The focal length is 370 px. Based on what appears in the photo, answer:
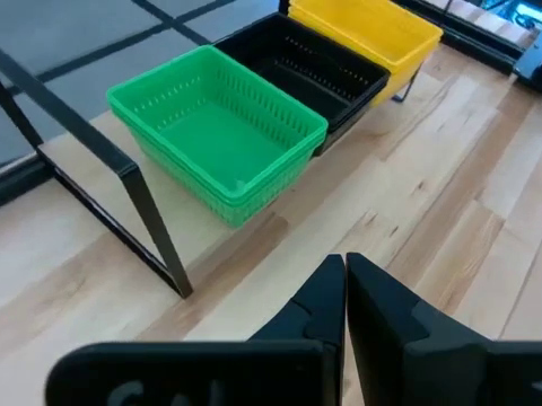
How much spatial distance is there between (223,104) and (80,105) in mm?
1515

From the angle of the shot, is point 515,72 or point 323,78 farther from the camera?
point 515,72

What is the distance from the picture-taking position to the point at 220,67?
1.184 feet

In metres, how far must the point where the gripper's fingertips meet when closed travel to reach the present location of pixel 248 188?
0.164

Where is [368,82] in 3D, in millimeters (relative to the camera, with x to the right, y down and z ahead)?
(106, -130, 388)

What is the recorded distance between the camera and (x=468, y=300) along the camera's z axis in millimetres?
343

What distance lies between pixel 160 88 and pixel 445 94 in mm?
417

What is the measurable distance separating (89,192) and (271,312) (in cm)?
19.6

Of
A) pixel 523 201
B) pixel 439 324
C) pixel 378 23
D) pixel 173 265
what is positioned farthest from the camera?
pixel 378 23

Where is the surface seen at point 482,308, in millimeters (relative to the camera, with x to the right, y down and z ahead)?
(209, 105, 339)

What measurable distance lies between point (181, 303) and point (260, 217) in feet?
0.384

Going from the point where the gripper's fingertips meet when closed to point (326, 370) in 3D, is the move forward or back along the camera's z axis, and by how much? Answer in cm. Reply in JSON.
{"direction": "back", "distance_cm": 7.2}

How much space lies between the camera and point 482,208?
41.0 centimetres

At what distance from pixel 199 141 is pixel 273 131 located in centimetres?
7.3

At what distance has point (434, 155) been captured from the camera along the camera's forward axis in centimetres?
45.8

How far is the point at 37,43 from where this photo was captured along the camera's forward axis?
6.199 ft

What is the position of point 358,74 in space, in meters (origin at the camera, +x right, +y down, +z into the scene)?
(0.096, -0.140, 0.394)

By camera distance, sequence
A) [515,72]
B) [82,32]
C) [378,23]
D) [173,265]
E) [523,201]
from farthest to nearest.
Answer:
1. [82,32]
2. [515,72]
3. [378,23]
4. [523,201]
5. [173,265]

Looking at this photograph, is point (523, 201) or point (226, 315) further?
point (523, 201)

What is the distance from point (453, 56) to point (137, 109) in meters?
0.528

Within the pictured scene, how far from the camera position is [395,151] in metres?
0.457

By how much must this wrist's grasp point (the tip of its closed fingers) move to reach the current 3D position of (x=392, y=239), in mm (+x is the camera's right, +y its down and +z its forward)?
(109, 19, 273)

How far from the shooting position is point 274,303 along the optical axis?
1.102 feet

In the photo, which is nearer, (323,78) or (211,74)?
(211,74)

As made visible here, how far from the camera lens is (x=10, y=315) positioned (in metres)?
0.322

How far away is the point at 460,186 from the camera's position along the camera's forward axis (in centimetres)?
42.9

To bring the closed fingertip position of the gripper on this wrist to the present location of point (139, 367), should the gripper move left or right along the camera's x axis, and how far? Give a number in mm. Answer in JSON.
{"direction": "left", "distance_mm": 35}
